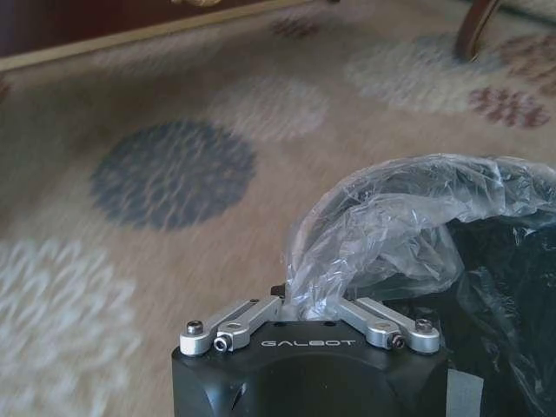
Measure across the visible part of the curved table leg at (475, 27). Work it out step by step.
Real size ≈ 7.2 cm
Edges: (463, 21), (483, 31)
Size in the image = sqrt((483 - 463)^2 + (31 - 21)^2) = 22 px
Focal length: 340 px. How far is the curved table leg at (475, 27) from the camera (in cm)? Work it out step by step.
Distance from the camera = focal length * real size / size in the image = 340 * 7.2 / 22 = 111.3 cm
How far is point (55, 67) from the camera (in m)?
1.103
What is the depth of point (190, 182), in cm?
75.6
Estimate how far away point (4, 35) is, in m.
0.431
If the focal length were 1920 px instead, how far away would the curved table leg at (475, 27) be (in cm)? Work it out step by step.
Distance from the camera = focal length * real size / size in the image = 1920 * 7.2 / 22 = 628.4 cm
